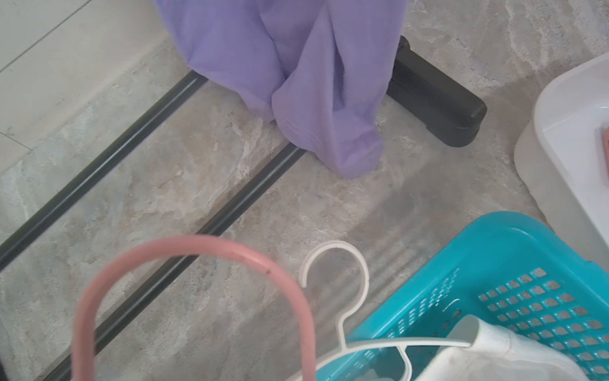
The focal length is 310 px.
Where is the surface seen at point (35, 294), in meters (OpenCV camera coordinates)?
(-0.305, 0.111, 0.346)

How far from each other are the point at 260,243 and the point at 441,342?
196 mm

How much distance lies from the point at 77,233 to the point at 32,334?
11.1cm

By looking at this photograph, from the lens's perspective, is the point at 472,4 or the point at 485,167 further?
the point at 472,4

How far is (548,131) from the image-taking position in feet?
1.019

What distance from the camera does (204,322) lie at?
304 millimetres

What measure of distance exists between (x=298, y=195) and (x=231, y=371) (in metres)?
0.180

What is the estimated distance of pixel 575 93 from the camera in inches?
11.51

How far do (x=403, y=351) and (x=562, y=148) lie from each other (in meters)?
0.266

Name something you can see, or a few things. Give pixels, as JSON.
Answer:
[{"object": "pink hanger", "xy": [191, 246]}]

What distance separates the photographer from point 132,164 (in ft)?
1.265

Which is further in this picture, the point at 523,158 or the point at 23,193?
the point at 23,193

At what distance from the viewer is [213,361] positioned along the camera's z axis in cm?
28.9

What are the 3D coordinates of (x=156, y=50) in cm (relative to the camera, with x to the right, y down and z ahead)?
(-19.8, -17.1, 44.6)

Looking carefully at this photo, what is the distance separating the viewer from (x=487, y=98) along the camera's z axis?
1.116ft

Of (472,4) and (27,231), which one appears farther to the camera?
(472,4)

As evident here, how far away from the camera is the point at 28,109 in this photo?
1.411 feet

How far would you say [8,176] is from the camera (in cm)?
41.3
